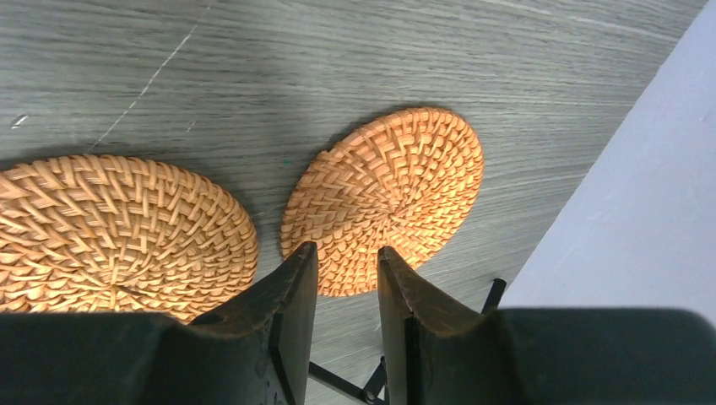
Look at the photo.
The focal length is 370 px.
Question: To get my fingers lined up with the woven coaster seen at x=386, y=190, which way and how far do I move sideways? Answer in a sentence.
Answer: For the fingers to line up with the woven coaster seen at x=386, y=190, the hand should shift 17mm right.

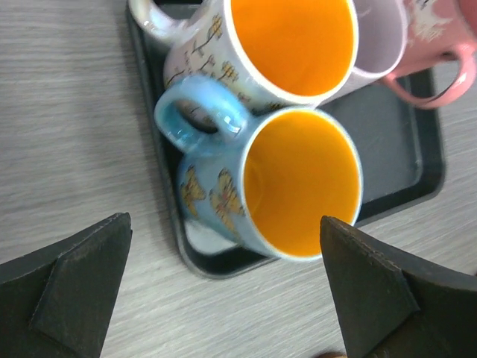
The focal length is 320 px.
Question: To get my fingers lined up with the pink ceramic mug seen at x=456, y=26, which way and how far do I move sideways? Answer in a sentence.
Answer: For the fingers to line up with the pink ceramic mug seen at x=456, y=26, the hand should shift 178mm right.

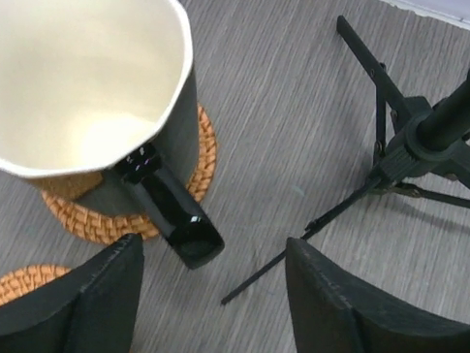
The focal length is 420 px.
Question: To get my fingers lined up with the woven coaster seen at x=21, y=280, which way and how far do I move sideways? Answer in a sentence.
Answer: For the fingers to line up with the woven coaster seen at x=21, y=280, the hand should shift 106mm left.

